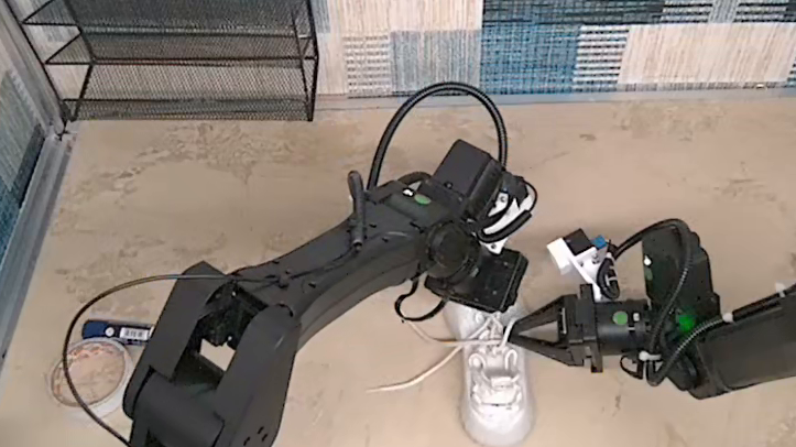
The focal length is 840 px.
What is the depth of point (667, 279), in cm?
82.2
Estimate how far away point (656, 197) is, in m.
1.117
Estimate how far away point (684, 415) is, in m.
0.924
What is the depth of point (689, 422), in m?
0.919
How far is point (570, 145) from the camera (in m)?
1.194
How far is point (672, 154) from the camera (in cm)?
117.6
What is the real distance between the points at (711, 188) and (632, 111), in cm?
16.9
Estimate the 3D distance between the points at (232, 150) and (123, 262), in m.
0.217
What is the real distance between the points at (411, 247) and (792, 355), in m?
0.295
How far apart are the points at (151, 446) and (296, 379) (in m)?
0.386
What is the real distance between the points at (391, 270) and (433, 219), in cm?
5.9
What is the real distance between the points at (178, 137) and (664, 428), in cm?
75.3
